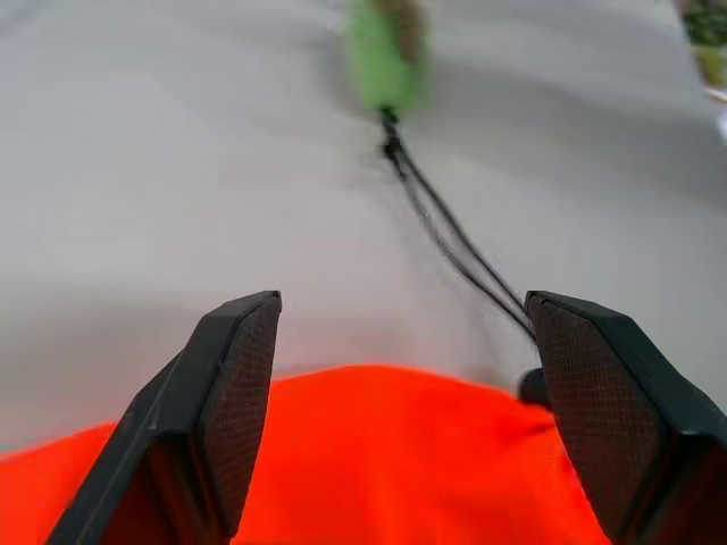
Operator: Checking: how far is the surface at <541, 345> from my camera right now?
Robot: Approx. 3.8 inches
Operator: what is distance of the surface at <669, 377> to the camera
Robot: Approx. 2.5 inches
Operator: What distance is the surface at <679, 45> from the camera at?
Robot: Approx. 13.3 inches
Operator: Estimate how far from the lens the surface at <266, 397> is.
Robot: Approx. 3.6 inches
